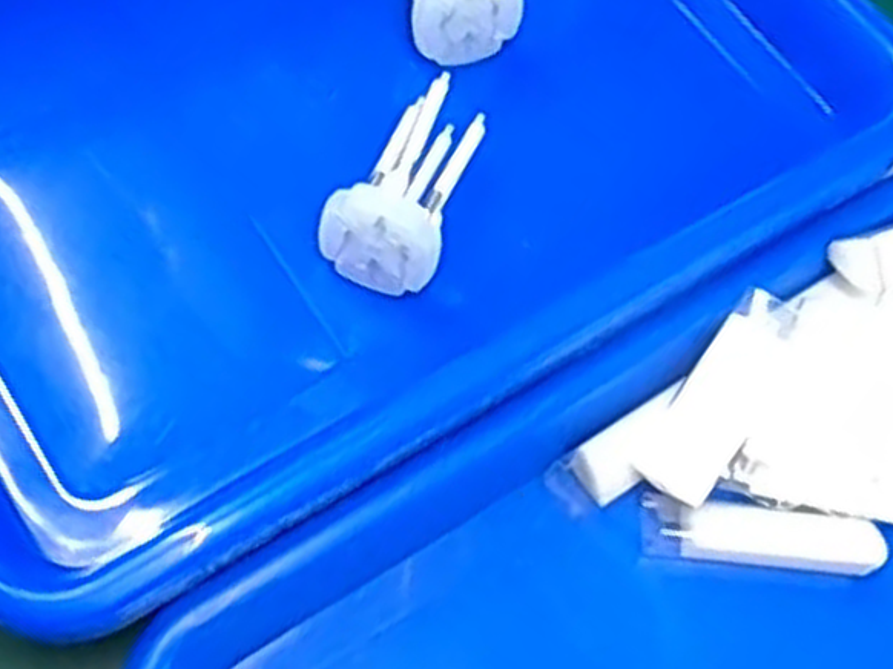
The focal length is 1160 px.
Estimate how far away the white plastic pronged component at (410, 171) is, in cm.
35.0
